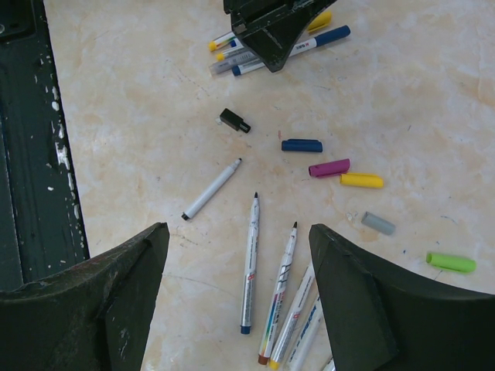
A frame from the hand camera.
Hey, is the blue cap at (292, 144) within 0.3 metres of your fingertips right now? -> Yes.
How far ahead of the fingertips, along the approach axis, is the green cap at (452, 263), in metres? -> 0.049 metres.
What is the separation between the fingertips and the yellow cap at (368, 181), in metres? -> 0.202 metres.
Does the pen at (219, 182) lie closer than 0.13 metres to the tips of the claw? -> No.
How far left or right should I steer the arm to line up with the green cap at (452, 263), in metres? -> Right 0.201 metres.
